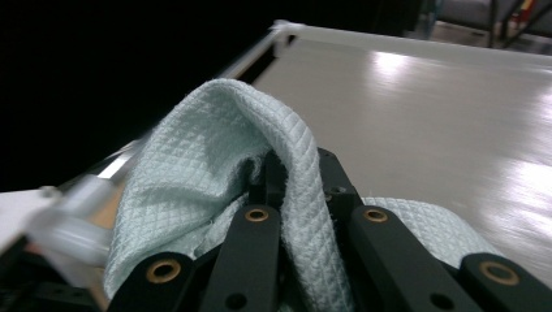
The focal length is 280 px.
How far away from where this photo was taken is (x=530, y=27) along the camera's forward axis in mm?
2912

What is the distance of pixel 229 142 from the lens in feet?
0.39

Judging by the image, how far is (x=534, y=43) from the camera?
9.569ft

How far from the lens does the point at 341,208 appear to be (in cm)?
7.9

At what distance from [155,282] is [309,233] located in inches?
1.47

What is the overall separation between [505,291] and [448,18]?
3.62m

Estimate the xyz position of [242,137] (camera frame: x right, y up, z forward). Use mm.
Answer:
(-14, 8, 121)

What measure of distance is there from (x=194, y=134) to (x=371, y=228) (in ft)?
0.27

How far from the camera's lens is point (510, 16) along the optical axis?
301.5 centimetres

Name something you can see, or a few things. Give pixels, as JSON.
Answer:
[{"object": "top liner", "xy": [443, 111]}, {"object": "cloth", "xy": [194, 189]}]

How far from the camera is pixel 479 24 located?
280.2cm

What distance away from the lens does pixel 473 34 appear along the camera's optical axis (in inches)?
125.55

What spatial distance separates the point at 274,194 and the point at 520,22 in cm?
435.8

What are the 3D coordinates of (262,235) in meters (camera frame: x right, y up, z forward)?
(-0.003, -0.019, 0.066)

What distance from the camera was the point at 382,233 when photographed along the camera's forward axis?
6.6 cm
